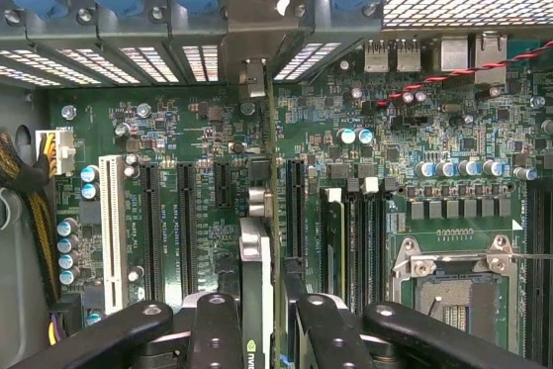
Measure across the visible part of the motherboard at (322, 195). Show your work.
Physical size ≈ 27.6 cm
Endpoints: (56, 181), (527, 206)
Apparent size = √((527 − 56)² + (206 − 181)²) = 472 px
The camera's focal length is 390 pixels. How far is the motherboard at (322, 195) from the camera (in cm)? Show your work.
Depth = focal length × physical size / apparent size = 390 × 27.6 / 472 = 22.8 cm
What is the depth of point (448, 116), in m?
0.23
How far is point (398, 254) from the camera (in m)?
0.23
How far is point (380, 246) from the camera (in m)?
0.23
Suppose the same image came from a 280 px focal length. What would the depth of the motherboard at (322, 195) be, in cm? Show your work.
Depth = focal length × physical size / apparent size = 280 × 27.6 / 472 = 16.4 cm
